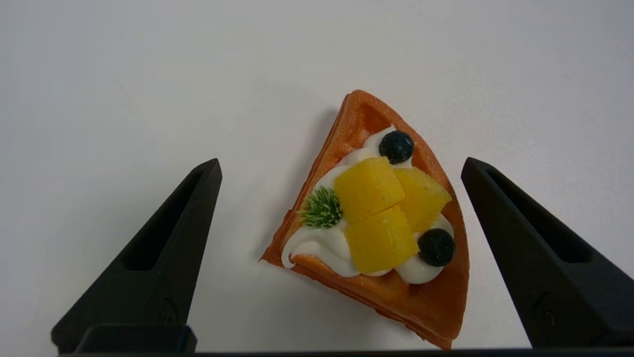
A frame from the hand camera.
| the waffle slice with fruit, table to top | 5 cm |
